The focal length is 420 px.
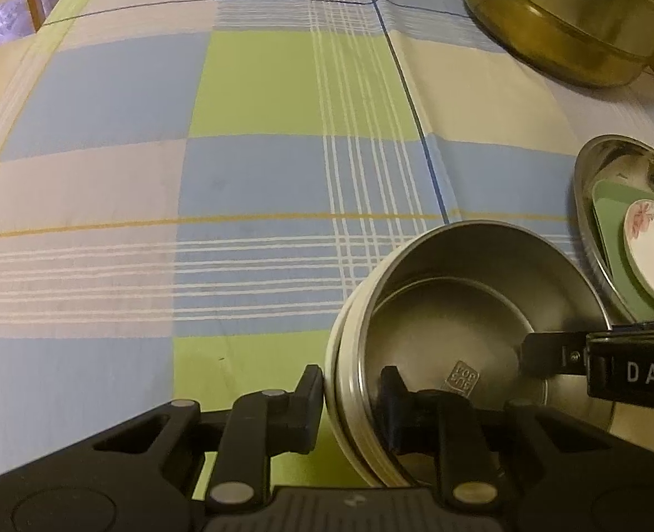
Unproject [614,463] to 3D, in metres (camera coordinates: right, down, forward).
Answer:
(0.052, 0.036, 0.056)

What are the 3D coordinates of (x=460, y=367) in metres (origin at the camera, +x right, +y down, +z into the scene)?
(0.059, 0.045, 0.175)

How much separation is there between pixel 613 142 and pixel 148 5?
0.49 meters

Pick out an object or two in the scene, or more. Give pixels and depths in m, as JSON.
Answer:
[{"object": "steel bowl", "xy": [476, 304], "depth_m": 0.181}]

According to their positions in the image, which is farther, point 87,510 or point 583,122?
point 583,122

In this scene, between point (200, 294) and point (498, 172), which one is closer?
point (200, 294)

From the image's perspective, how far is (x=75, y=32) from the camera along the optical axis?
0.34m

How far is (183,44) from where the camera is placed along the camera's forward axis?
335mm

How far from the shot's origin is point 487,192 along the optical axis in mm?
291

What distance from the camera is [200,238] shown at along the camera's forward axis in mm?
250

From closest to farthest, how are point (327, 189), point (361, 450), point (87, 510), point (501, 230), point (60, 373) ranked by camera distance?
point (87, 510) → point (361, 450) → point (501, 230) → point (60, 373) → point (327, 189)

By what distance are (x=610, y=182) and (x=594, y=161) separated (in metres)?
0.03

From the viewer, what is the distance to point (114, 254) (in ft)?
0.78

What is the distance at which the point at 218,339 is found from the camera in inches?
8.80

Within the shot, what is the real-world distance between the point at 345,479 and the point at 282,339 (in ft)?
0.28

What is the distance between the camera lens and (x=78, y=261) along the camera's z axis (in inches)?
9.17

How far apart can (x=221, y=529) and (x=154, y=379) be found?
0.582 ft

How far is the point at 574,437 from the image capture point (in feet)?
0.24
